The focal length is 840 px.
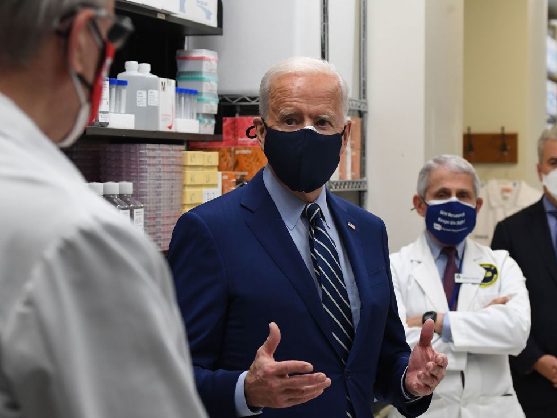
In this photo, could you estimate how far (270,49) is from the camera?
12.1 ft

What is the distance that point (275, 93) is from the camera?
83.4 inches

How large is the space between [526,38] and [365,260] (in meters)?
5.02

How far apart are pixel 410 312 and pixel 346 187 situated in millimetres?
1323

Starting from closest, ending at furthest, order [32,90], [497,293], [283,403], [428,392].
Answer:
[32,90] → [283,403] → [428,392] → [497,293]

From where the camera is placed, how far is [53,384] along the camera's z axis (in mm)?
777

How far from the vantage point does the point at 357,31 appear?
4.63 meters

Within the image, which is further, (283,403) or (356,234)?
(356,234)

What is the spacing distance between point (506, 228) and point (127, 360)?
125 inches

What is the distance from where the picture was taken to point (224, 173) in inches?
137

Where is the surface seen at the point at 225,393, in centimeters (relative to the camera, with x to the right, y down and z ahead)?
(-11, 39, 176)

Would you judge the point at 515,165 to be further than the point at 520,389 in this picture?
Yes

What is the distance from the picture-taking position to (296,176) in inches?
80.8

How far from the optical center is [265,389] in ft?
5.33

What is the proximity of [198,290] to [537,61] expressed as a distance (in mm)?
5753

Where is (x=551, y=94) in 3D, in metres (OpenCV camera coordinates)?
(2.90, -1.22, 8.87)

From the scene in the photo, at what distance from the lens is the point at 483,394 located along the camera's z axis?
2966 millimetres

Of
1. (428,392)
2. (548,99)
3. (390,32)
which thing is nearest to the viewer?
(428,392)

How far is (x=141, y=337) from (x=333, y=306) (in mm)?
1180

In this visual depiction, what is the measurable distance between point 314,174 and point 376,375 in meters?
0.57

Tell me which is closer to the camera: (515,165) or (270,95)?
(270,95)

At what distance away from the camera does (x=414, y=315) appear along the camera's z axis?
306 cm

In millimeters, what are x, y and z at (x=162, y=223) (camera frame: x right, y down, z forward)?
(-432, 53, 3124)
